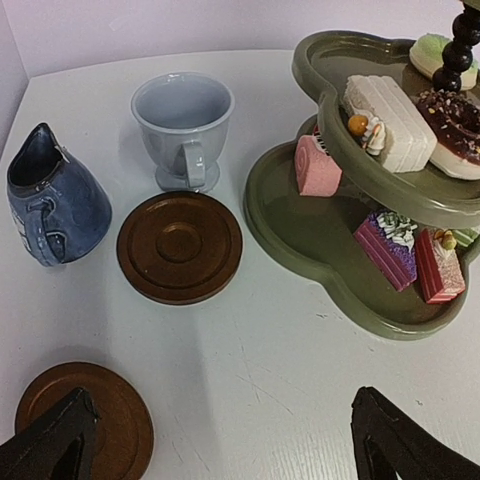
Looking from the gripper camera, is the brown saucer at (179, 247) or the pink roll cake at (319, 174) the one farther from the fingertips?
A: the pink roll cake B: the brown saucer
A: the pink roll cake
Comparing the gripper with the dark-blue cup, is the gripper the one farther to the right?
A: Yes B: No
A: Yes
